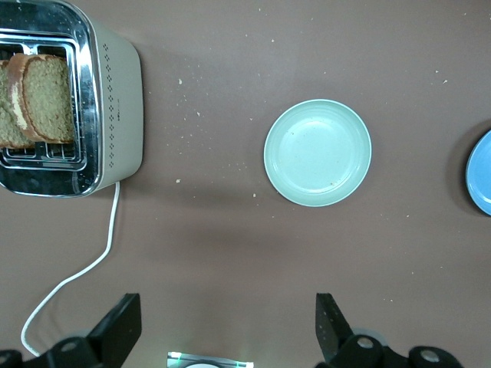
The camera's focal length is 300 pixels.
Would a small leftward step of the gripper, as seen by the wrist camera, shrink its side-to-side gap to the toaster?
Answer:
yes
Which side of the image centre has room free of the toaster, left or right?
Answer:
right
